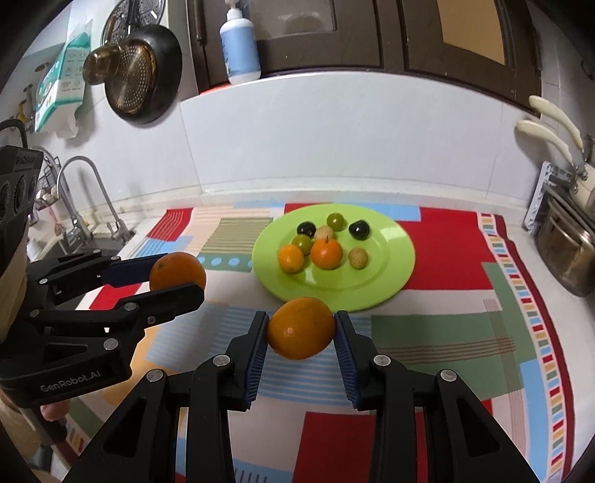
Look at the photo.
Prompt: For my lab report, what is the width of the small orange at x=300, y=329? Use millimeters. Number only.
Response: 32

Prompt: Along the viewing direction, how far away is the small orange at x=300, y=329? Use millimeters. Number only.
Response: 96

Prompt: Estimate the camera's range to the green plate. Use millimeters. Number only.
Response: 261

